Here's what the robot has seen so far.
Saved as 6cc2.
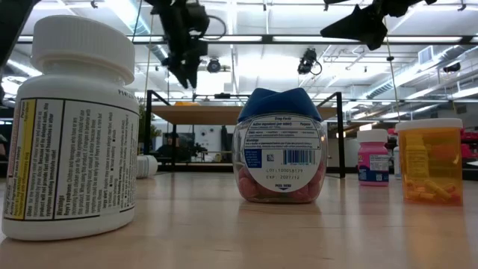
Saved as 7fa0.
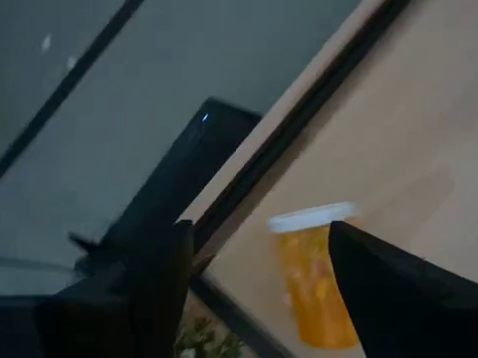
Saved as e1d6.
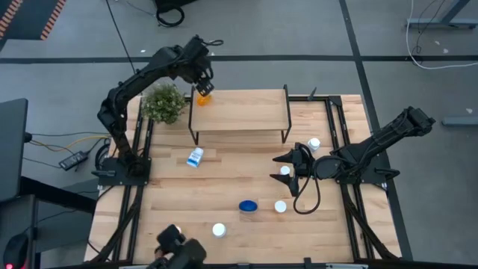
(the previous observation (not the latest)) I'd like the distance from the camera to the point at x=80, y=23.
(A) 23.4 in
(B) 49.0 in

(B)

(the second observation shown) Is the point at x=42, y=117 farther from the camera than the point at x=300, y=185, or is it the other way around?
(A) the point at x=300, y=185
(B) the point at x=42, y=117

(B)

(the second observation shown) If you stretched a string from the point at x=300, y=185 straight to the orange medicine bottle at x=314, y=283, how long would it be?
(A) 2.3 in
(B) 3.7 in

(A)

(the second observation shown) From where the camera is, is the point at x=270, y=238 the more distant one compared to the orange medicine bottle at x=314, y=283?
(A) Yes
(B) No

(A)

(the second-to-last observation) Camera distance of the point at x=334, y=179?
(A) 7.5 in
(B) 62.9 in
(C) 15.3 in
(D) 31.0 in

(A)

